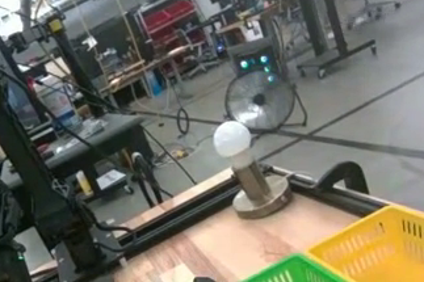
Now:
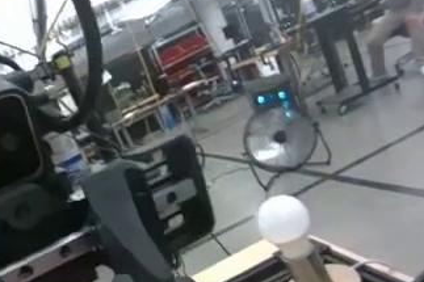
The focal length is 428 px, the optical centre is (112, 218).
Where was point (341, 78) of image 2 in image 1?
[321, 42]
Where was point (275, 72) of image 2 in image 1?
[258, 37]
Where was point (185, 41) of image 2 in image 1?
[171, 5]
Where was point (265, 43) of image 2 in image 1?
[249, 8]
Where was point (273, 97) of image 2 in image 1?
[255, 62]
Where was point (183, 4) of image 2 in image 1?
out of view
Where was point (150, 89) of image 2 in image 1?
[136, 55]
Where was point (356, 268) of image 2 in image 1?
[286, 177]
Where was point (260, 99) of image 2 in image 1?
[243, 63]
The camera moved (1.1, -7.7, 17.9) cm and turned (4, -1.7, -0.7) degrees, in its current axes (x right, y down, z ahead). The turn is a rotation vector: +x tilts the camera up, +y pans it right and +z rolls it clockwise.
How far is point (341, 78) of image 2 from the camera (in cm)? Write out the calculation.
Match in image 1: (321, 42)
Lens distortion: small
Corrected for the turn = (321, 42) rotated by (-4, 1.7, 0.7) degrees = (333, 76)
Shift in x = 333 − 341 = -8 px, too small to triangulate
Depth ≈ 429.4 cm
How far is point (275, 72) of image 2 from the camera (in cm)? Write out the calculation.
Match in image 1: (258, 37)
Lens distortion: small
Corrected for the turn = (258, 37) rotated by (-4, 1.7, 0.7) degrees = (270, 71)
Shift in x = 270 − 275 = -5 px, too small to triangulate
Depth ≈ 441.7 cm
